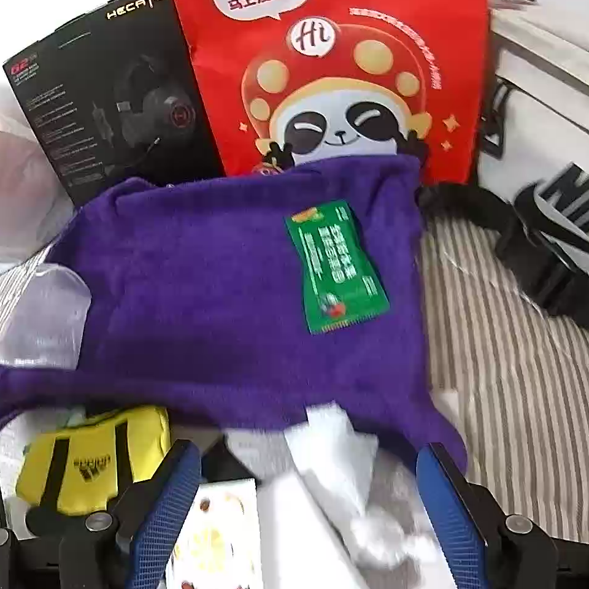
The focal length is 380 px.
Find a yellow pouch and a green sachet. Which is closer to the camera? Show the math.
Yellow pouch: pixel (86, 465), depth ≈ 19.2 cm
Green sachet: pixel (335, 265), depth ≈ 27.1 cm
Comparison: 19.2 < 27.1
Closer: yellow pouch
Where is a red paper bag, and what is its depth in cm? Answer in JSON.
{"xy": [332, 55], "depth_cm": 21.7}
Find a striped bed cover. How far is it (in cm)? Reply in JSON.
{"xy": [577, 423], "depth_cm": 19.3}
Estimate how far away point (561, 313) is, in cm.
23.4
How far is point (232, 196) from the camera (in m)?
0.318
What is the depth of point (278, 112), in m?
0.264
